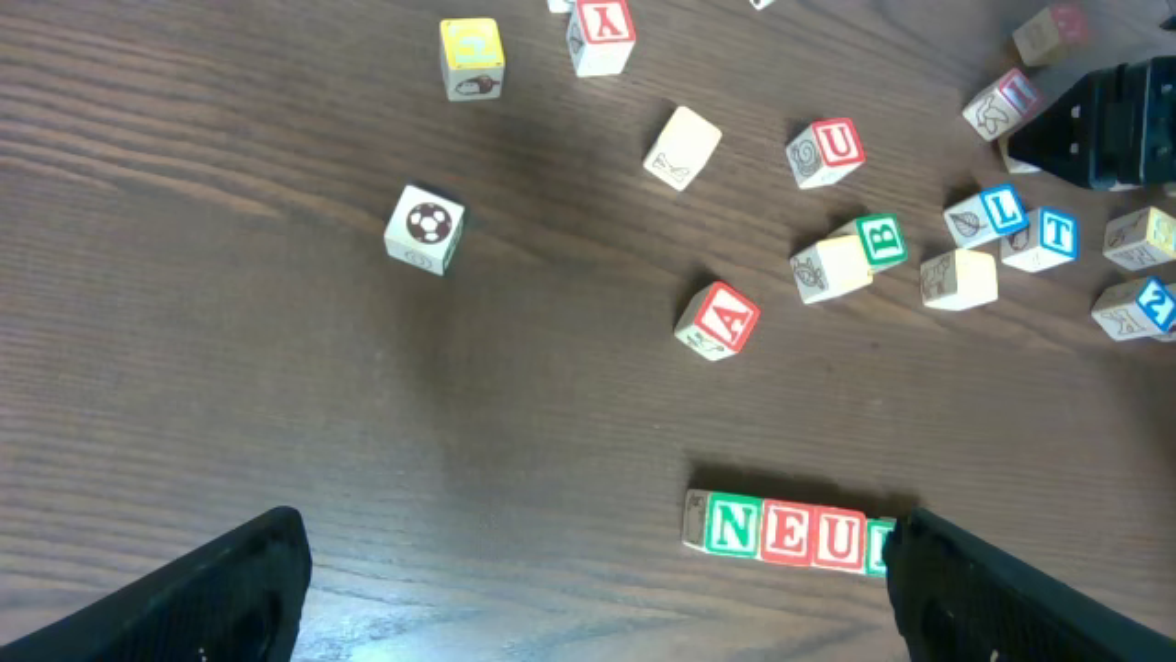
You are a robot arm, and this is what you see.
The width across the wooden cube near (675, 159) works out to 2.9cm.
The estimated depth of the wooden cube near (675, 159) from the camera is 33.9cm.
